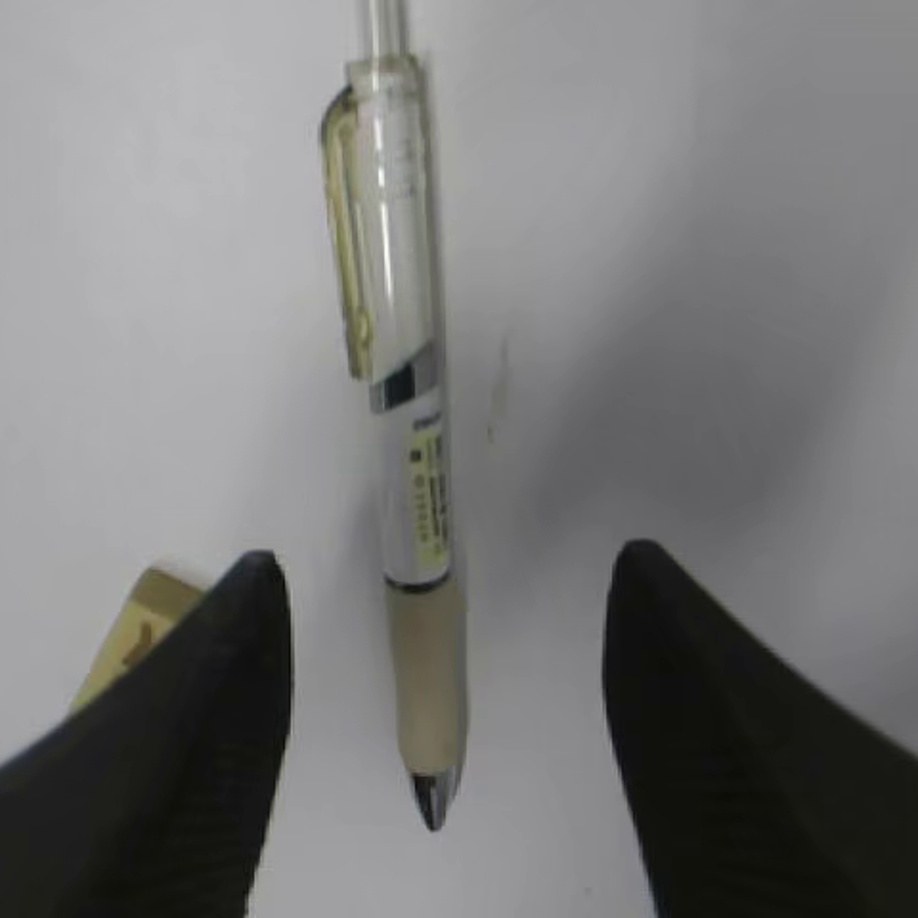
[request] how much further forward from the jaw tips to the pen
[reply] Around 1.6in.
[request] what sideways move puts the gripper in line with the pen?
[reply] Left by 0.4in.
